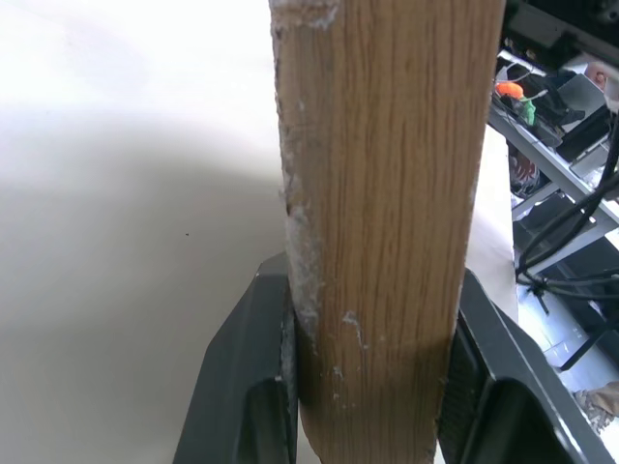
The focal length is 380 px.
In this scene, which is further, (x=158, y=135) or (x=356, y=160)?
(x=158, y=135)

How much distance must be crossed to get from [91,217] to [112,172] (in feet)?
0.07

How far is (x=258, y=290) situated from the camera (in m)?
0.07

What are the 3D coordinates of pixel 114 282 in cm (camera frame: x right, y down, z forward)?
(-5.7, 1.4, 11.0)

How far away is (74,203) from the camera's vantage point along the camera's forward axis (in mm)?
118

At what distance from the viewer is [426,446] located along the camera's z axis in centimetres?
6.9

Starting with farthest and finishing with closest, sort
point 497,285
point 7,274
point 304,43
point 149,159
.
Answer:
point 497,285, point 149,159, point 7,274, point 304,43

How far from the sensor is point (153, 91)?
6.59 inches

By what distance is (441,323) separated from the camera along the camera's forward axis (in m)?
0.06

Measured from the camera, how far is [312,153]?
0.176 feet

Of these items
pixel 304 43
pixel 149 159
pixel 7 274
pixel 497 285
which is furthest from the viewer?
pixel 497 285

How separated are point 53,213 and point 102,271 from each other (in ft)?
0.08

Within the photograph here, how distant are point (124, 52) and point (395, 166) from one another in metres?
0.17

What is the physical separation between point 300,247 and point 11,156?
0.11 m

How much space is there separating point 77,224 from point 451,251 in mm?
108

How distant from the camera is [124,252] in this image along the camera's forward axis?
11.7 centimetres

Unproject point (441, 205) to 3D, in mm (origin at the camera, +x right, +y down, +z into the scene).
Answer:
(19, -4, 55)

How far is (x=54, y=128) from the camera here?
0.426 feet

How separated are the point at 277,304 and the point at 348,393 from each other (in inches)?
0.76

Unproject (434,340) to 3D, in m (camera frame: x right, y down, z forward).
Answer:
(0.020, 0.017, 0.062)

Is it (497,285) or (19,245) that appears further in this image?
(497,285)

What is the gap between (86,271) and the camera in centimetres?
10.8

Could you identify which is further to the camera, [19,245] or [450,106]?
[19,245]
